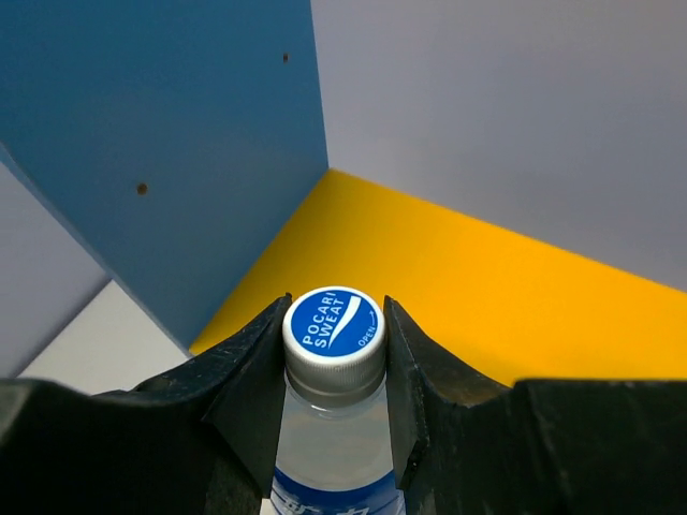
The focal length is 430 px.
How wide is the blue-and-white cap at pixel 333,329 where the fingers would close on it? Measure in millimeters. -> 27 mm or so.
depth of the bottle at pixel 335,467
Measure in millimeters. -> The depth is 132 mm.
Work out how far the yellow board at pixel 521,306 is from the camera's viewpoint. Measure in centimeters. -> About 29.4 cm.
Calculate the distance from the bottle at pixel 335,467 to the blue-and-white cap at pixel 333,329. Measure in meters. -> roughly 0.047 m
